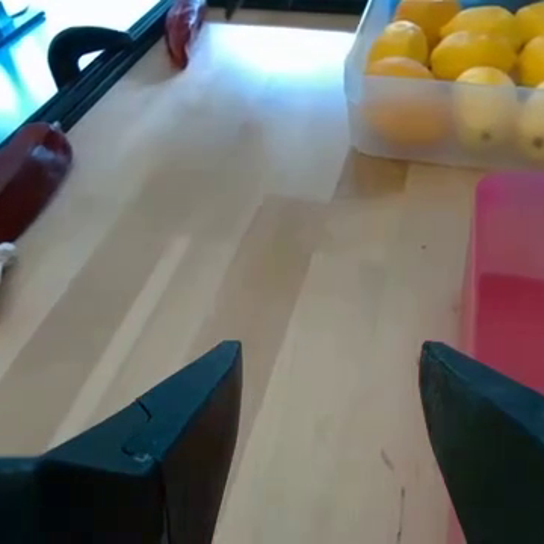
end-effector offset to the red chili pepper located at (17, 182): 197 mm to the left, 3 mm up, 235 mm forward
